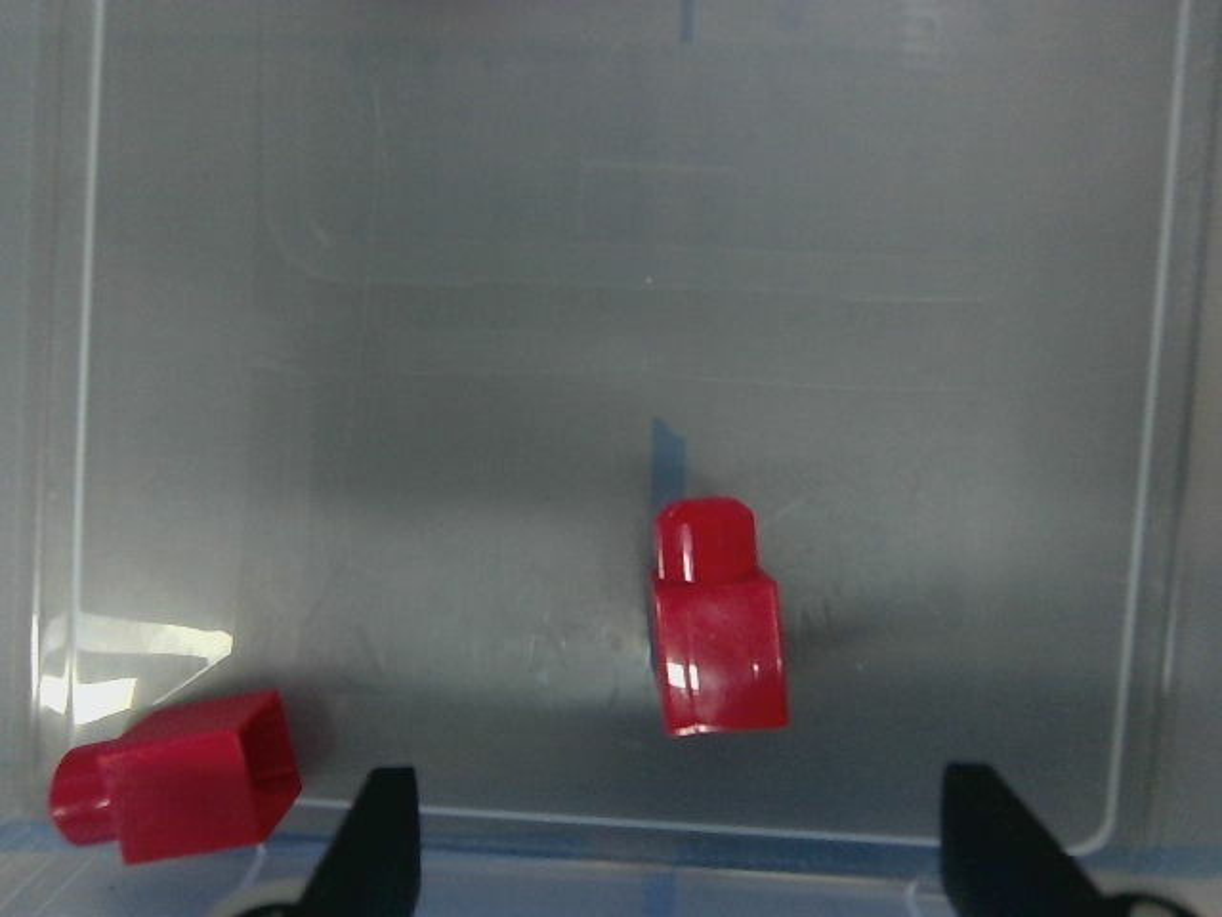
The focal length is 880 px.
gripper aperture needed for the red block @ (201,778)? Answer: 0.040 m.
How far back from the lens is the red block @ (201,778)? Answer: 0.223 m.
